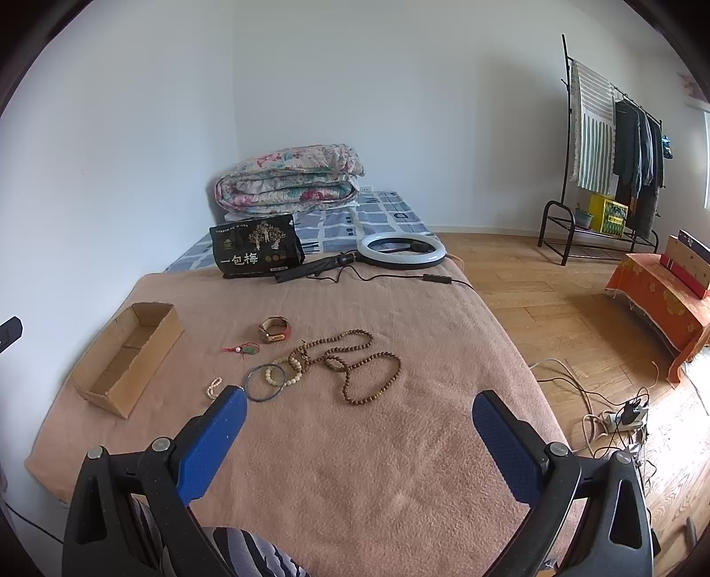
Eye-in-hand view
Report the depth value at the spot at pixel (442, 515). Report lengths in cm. Maybe 22.3 cm.
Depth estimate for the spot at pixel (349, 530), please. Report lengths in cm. Roughly 21.7 cm from the viewpoint.
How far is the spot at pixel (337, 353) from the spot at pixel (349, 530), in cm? My estimate is 27.5 cm.
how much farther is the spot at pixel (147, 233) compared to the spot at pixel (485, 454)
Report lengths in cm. Roughly 44.7 cm.
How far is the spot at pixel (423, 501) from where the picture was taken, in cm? Depth: 24.1 cm.
